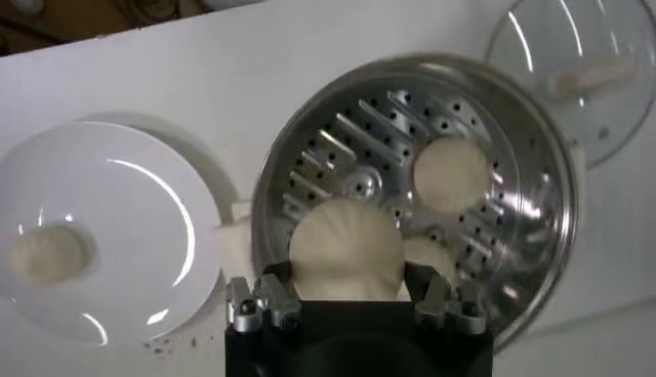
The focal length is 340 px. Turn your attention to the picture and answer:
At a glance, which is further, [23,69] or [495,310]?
[23,69]

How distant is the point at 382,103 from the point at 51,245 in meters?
0.47

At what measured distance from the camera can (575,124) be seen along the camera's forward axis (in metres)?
0.52

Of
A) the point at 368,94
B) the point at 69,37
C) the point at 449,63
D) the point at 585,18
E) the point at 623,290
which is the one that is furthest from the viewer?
the point at 69,37

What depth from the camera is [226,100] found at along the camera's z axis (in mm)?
462

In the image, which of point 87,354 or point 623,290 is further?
point 623,290

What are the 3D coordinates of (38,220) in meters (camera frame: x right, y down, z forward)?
(-0.404, 0.042, 0.458)

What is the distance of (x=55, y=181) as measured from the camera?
44.9 cm

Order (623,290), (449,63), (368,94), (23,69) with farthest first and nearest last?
(623,290)
(23,69)
(368,94)
(449,63)

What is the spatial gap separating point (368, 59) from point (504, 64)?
0.20m

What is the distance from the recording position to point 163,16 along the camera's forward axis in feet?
3.56

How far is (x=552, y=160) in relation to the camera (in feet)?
1.00

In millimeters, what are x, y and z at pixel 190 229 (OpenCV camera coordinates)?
(-205, 58, 484)

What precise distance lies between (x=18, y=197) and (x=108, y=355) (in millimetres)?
265

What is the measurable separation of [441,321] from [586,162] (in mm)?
541

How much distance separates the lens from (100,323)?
0.49 meters

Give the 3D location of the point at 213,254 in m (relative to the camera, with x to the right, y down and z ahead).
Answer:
(-0.172, 0.094, 0.488)

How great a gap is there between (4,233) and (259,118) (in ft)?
1.24

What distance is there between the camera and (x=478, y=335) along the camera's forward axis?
146 millimetres

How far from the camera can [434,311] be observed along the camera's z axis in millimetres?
149

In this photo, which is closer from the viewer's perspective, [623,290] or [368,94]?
[368,94]

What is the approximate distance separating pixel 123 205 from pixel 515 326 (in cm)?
50.3

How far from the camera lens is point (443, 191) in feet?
1.06
